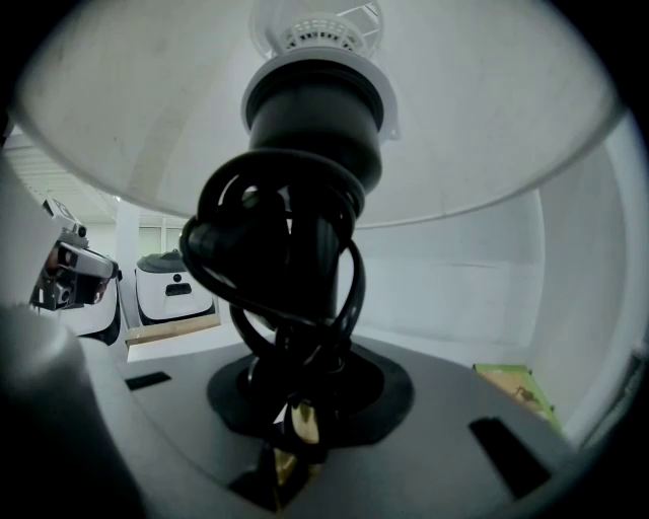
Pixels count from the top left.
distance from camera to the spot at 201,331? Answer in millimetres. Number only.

457

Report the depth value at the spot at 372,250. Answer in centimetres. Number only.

44.0

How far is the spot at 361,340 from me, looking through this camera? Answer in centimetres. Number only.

44.6

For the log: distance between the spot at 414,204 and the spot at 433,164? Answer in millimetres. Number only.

116

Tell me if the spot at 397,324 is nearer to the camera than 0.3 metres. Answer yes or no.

No

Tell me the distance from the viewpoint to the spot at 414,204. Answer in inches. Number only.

14.4

